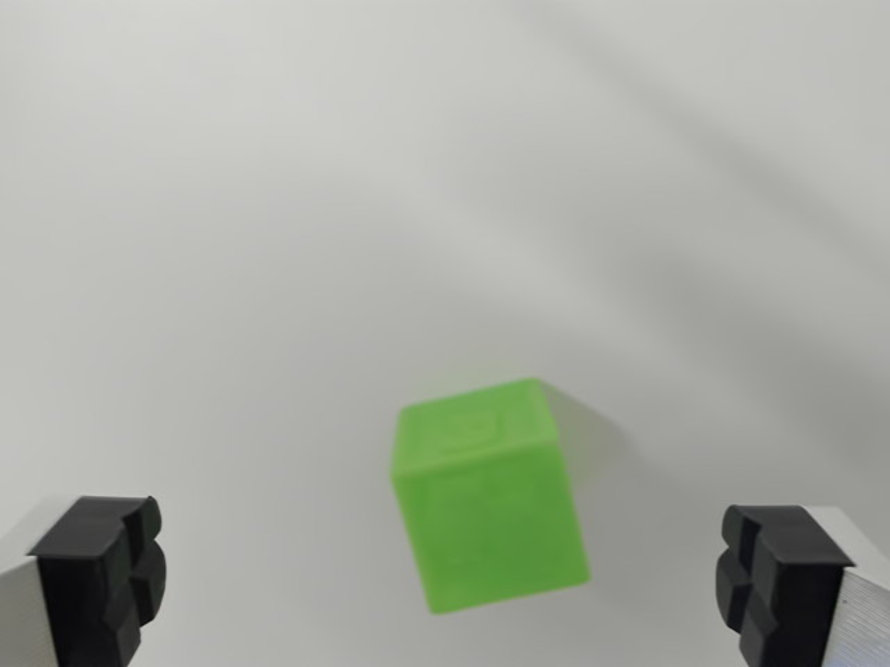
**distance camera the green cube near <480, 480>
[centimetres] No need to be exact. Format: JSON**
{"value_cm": 20}

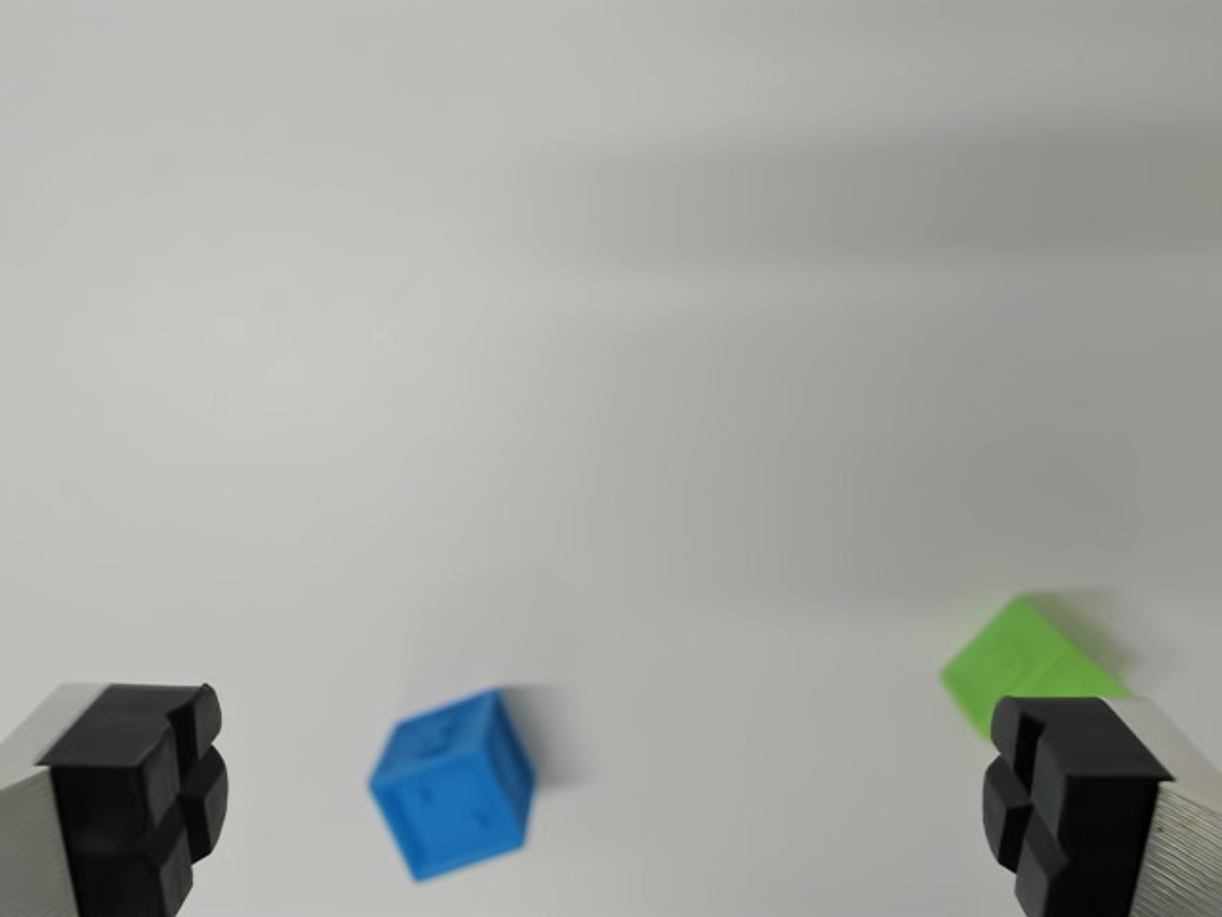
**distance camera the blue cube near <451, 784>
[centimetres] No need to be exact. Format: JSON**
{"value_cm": 43}

